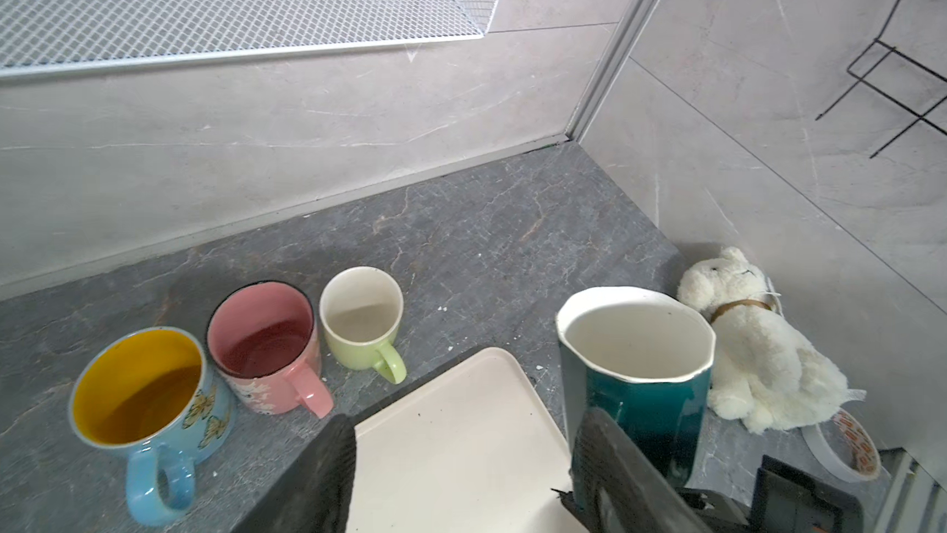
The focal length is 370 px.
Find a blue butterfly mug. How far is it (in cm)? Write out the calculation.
Location: (147, 396)
Edges: (108, 346), (195, 471)
Apparent size = √((195 - 108)² + (471 - 346)²) = 152 px
Real size ≈ 12.8 cm
Distance from the camera = focal length · real size / apparent size = 370 · 12.8 / 152 = 31.2 cm
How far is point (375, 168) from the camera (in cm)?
61.1
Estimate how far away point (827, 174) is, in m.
0.539
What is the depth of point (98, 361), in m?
0.289
